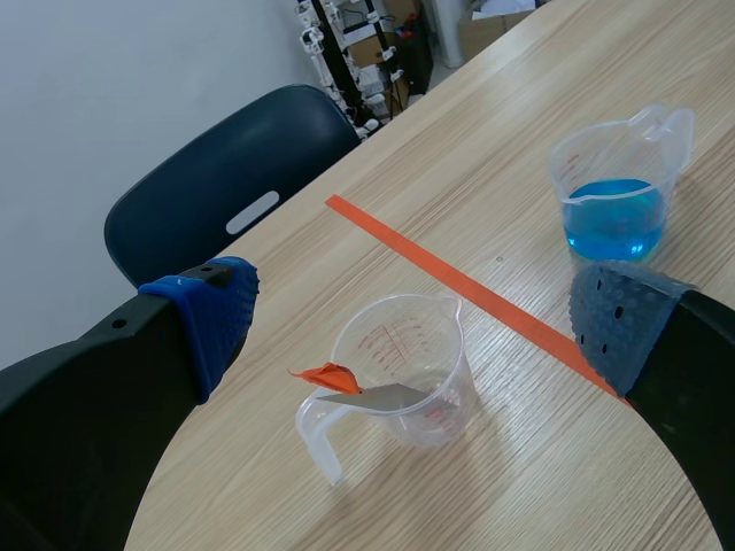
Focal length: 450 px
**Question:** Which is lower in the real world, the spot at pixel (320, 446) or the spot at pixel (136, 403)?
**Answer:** spot at pixel (320, 446)

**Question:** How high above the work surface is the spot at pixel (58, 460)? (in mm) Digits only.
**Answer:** 277

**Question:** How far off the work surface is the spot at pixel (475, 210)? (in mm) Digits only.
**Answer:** 0

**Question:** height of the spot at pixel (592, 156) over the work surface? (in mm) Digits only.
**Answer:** 60

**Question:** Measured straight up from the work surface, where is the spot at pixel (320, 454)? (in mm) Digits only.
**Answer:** 39

